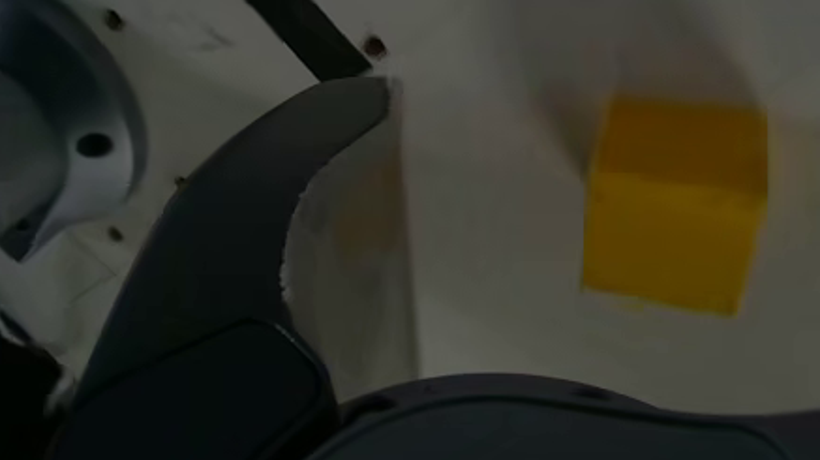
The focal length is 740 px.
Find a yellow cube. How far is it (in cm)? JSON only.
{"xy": [676, 186], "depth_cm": 16.9}
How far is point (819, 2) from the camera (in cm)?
17.6
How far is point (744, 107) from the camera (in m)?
0.196
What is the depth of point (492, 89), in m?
0.222
